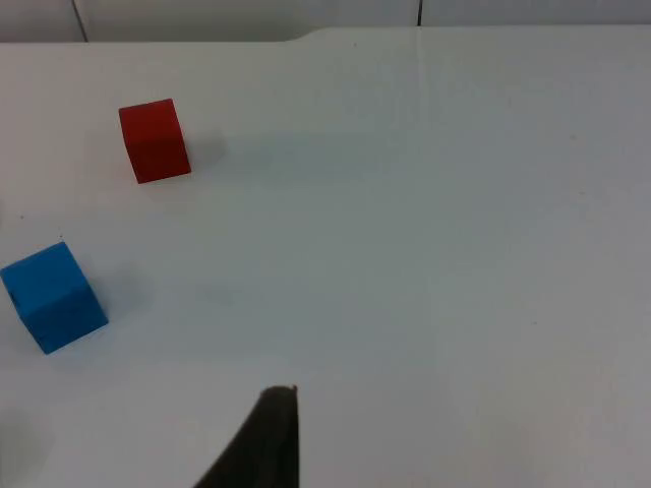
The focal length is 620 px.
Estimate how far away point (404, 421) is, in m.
0.413
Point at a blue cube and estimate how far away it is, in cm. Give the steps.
Position in the image: (54, 296)
Endpoints: (32, 255), (74, 340)
Size in the image = sqrt((74 - 32)^2 + (340 - 255)^2) = 95 px
Actual size ≈ 6.8 cm
Distance = focal length * actual size / size in the image = 620 * 6.8 / 95 = 44.4 cm
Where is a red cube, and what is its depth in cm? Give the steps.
Position in the image: (154, 138)
Endpoints: (144, 104), (163, 178)
Size in the image = sqrt((163 - 144)^2 + (178 - 104)^2) = 76 px
Actual size ≈ 6.7 cm
Distance = focal length * actual size / size in the image = 620 * 6.7 / 76 = 54.7 cm
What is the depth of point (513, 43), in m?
0.702
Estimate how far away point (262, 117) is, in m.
0.628
